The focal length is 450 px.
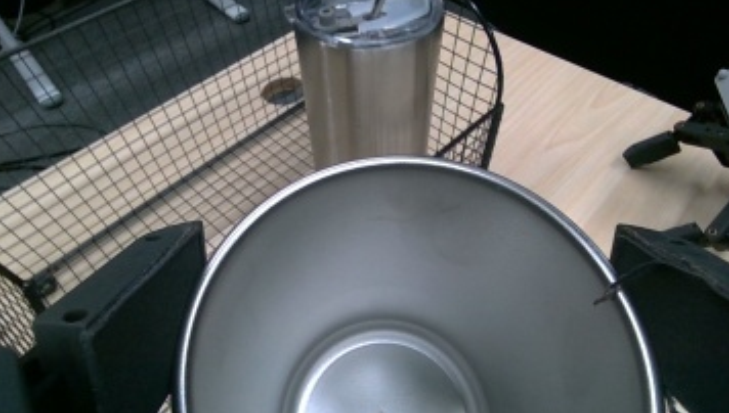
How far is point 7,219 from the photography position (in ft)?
1.298

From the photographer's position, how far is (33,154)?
132.6 cm

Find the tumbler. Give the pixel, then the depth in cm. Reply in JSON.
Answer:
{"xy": [369, 68], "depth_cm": 24.3}

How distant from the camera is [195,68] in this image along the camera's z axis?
5.154ft

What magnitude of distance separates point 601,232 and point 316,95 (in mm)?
261

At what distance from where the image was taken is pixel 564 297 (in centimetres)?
9.4

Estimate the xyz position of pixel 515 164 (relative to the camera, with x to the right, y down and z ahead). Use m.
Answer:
(0.141, -0.039, 0.417)

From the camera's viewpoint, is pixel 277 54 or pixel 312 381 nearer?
pixel 312 381

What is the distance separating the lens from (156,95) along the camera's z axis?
149.0 cm

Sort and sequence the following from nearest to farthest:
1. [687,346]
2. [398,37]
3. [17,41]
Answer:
[687,346]
[398,37]
[17,41]

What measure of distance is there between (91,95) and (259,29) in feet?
2.072

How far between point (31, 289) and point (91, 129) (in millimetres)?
1233

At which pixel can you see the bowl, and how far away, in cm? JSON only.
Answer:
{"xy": [416, 322], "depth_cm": 12.1}

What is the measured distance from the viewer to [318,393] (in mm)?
114

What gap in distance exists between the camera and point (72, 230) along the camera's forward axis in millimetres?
386

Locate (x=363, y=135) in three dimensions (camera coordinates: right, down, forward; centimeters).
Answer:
(0.0, -4.4, 28.0)

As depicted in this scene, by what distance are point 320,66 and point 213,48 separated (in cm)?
157.0

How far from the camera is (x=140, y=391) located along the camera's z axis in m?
0.070

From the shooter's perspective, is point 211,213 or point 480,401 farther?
point 211,213
